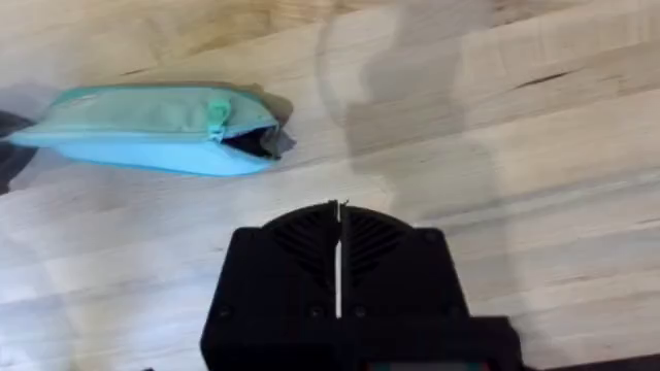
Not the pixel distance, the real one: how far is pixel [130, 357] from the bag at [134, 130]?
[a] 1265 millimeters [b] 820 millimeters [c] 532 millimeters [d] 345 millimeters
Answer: d
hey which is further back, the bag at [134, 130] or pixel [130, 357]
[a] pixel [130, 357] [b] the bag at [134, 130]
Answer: a
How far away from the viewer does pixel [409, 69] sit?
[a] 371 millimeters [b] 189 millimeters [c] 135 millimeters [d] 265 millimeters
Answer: a
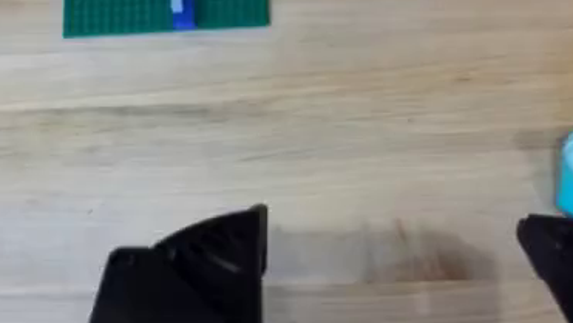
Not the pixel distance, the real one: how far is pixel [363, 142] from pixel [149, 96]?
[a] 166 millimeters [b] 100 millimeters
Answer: a
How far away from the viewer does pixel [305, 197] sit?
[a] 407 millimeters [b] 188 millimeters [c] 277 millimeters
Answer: a
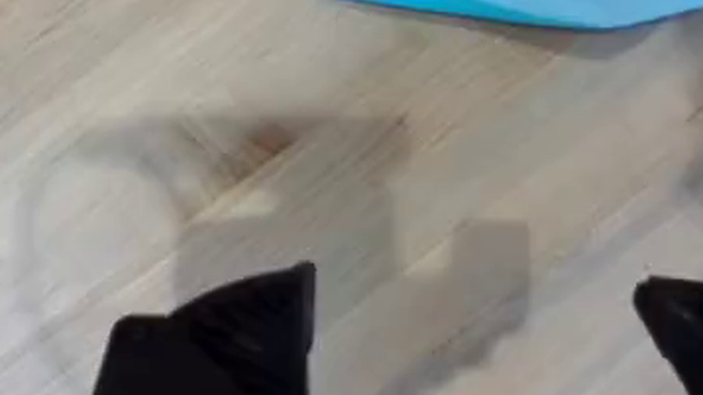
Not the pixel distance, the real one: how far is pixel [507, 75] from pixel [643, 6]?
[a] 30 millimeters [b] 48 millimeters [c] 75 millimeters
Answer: c
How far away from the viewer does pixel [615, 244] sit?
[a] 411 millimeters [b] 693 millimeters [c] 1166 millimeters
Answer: a
